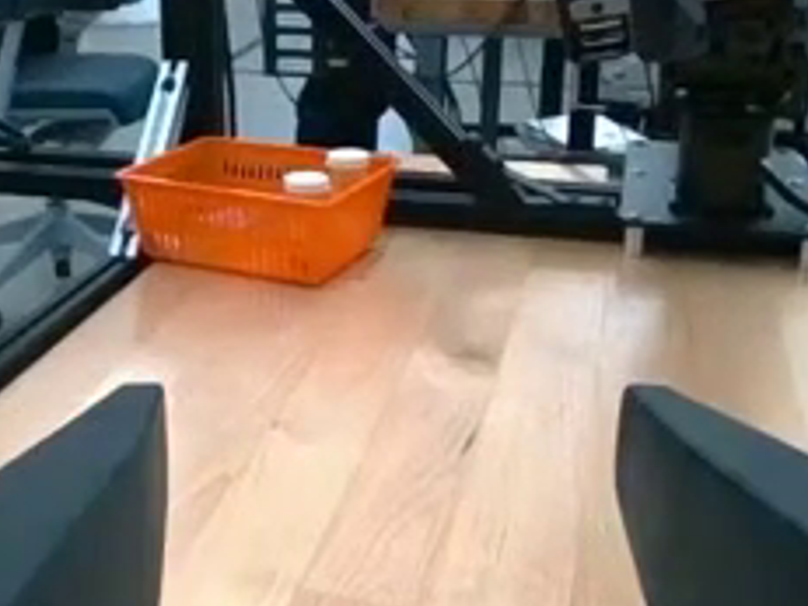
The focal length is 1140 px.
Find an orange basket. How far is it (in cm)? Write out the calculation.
Pixel: (222, 218)
Edges: (132, 196), (382, 223)
Size in the image = √((382 - 132)² + (223 - 196)²) = 251 px
Real size ≈ 15.6 cm
Distance from the camera = focal length × real size / size in the image = 1140 × 15.6 / 251 = 70.9 cm
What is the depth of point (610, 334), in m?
0.606
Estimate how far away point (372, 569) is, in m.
0.401
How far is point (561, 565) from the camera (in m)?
0.408
